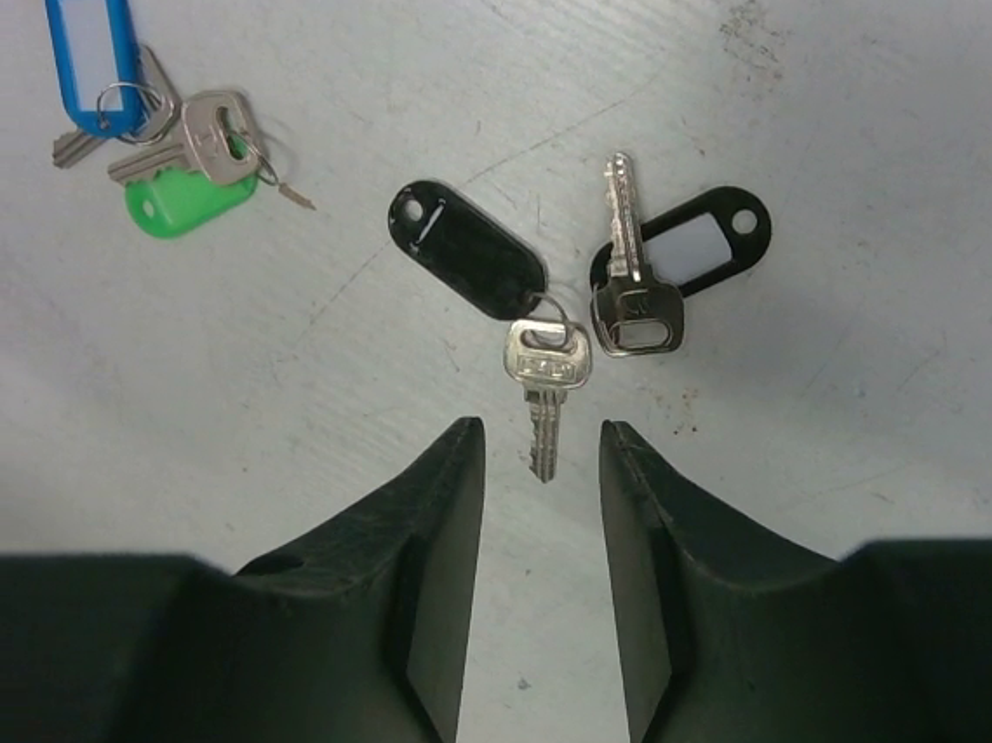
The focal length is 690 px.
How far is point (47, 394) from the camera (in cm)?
25.2
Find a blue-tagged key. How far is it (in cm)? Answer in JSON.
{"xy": [87, 4], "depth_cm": 18.6}
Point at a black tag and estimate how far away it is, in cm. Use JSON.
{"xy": [740, 214], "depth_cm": 17.0}
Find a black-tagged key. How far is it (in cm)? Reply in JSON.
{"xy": [442, 232], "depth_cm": 18.7}
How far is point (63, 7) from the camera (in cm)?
18.8
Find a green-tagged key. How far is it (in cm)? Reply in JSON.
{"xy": [167, 206], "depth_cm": 20.6}
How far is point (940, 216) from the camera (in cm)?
16.0
